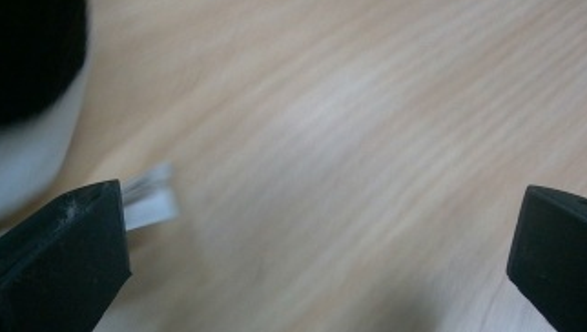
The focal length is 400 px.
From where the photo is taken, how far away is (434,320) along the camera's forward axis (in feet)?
0.37

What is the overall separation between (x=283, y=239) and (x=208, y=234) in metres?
0.02

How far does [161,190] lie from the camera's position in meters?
0.13

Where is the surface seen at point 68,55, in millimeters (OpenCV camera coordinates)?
(-85, -41, 147)

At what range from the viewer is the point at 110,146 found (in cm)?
13.3

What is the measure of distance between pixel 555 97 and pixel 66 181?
17.7cm

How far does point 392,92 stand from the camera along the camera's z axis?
0.15m

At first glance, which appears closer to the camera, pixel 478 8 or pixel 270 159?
pixel 270 159

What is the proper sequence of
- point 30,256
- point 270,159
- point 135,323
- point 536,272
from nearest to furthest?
point 30,256
point 536,272
point 135,323
point 270,159

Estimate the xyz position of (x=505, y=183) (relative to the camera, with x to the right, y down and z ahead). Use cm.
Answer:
(7.2, 0.6, 13.6)

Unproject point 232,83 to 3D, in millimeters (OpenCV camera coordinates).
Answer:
(-23, -31, 151)

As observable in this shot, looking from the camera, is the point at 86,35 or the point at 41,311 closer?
the point at 41,311

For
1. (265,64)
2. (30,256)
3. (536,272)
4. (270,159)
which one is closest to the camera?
(30,256)

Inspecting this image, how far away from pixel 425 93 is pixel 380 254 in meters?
0.07

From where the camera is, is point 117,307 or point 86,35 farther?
point 86,35

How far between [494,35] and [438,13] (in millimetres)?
25

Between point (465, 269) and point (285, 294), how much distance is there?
0.182 feet

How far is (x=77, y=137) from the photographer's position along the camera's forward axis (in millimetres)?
135

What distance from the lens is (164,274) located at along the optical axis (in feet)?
0.37

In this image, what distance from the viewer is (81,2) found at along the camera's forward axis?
0.17 meters

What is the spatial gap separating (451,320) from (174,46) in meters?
0.14

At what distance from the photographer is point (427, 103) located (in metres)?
0.15

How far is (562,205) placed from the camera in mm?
77
